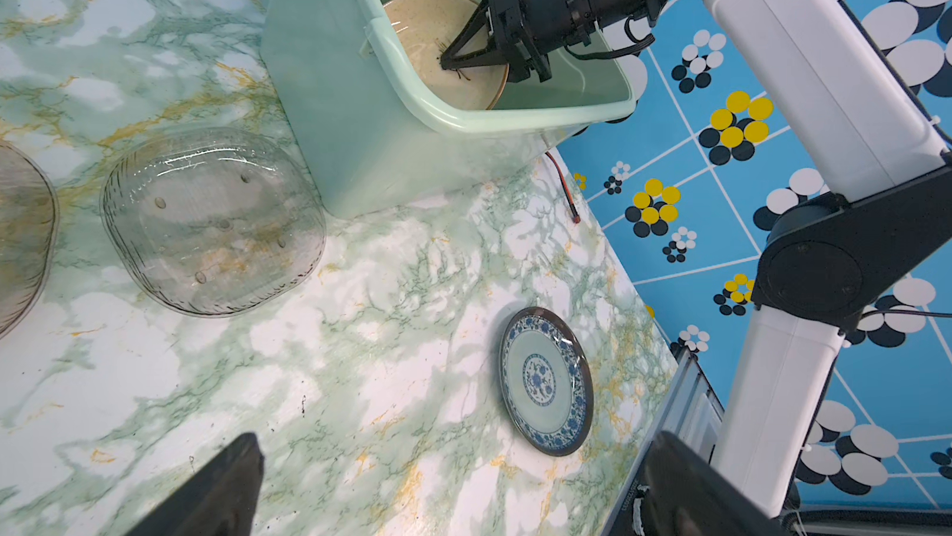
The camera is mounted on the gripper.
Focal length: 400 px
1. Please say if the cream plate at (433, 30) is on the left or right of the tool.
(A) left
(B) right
A
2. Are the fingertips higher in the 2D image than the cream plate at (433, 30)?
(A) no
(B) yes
A
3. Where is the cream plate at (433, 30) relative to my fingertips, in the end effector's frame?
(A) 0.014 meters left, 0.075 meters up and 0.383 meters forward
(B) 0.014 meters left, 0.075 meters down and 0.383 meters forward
A
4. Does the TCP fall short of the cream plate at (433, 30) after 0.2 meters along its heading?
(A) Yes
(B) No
A
